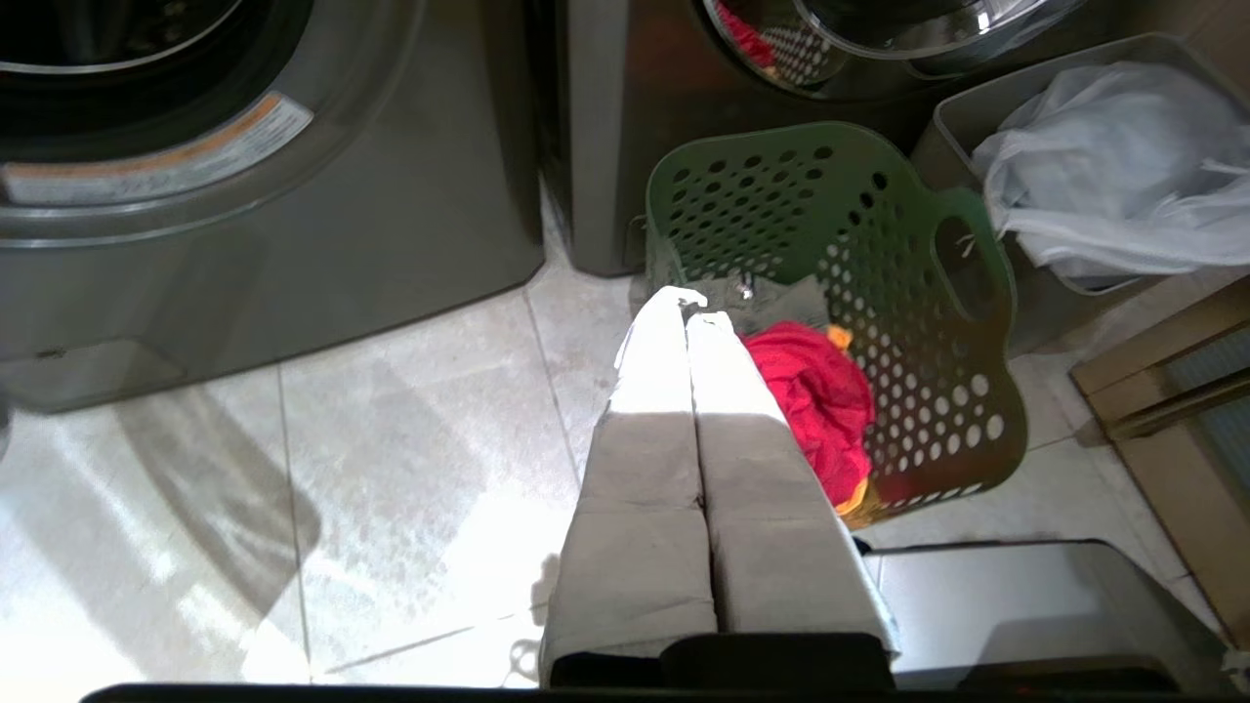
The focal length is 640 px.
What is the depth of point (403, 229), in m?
0.68
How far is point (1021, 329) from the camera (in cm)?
68.4
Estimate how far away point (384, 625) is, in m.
0.70
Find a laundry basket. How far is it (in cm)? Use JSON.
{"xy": [787, 203], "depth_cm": 72.8}
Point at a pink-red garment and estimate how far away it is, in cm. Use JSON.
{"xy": [813, 377], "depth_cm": 65.2}
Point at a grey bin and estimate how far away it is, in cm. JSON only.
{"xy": [1057, 306], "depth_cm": 63.0}
